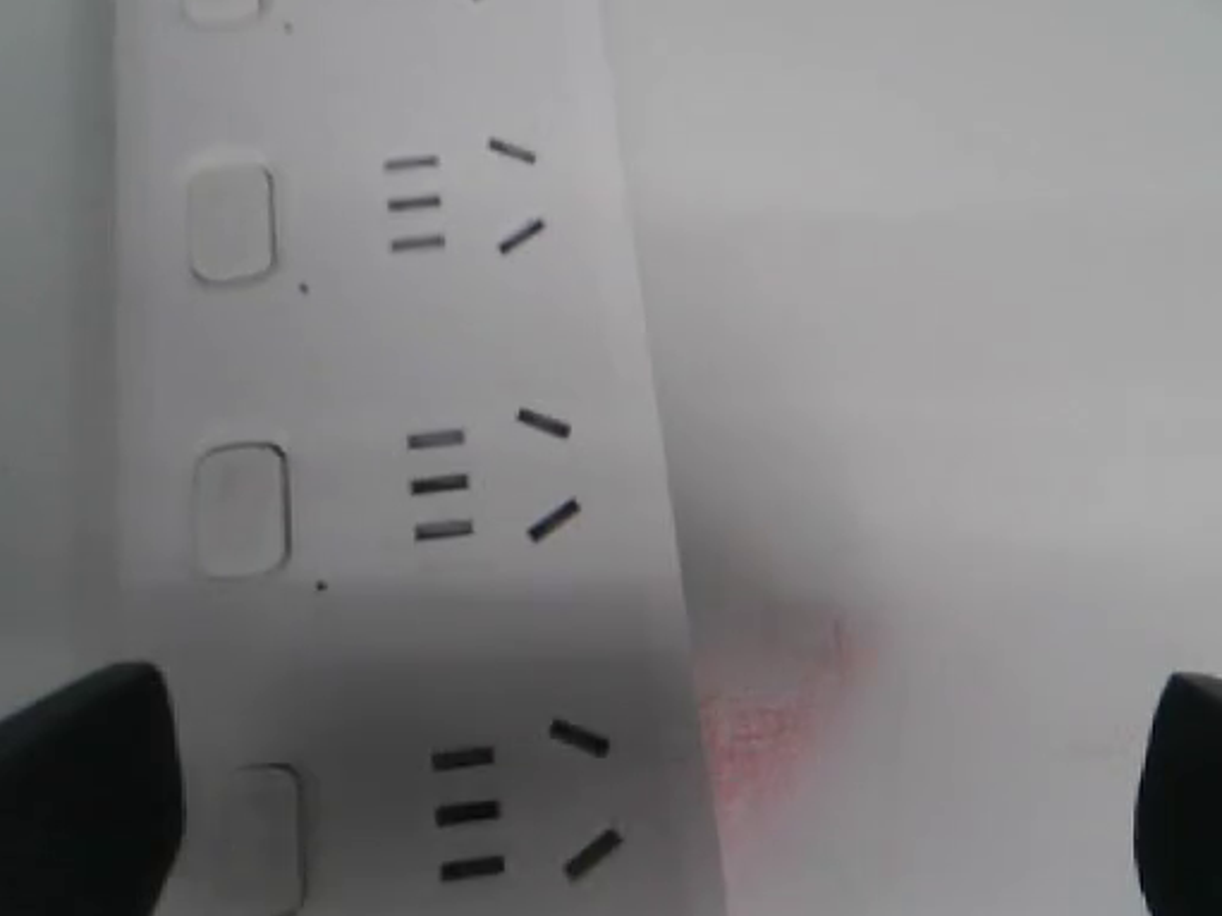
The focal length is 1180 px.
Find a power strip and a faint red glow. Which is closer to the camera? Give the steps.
Power strip: at (508, 680), depth ~ 15.2 cm
Faint red glow: at (768, 713), depth ~ 18.2 cm
Depths: 15.2 < 18.2
Closer to the camera: power strip
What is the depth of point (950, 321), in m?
0.20
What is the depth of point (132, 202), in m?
0.17
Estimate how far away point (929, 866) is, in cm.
17.7
